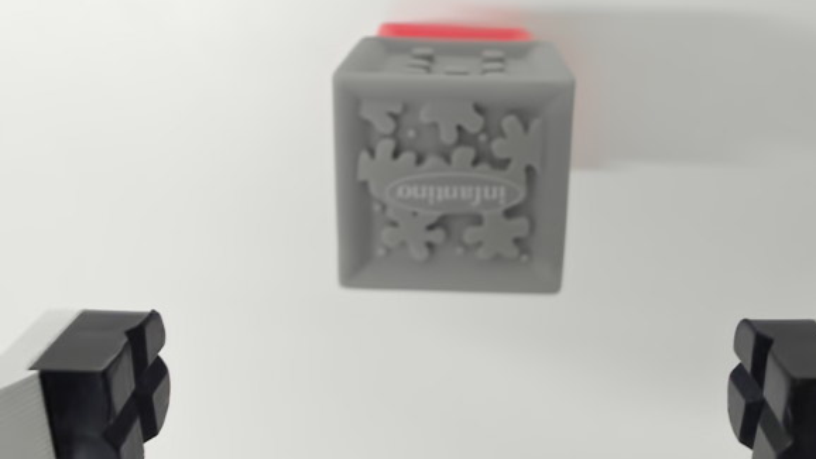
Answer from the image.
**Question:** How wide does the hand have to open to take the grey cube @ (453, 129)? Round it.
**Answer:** 5 cm

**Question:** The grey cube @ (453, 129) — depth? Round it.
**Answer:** 16 cm

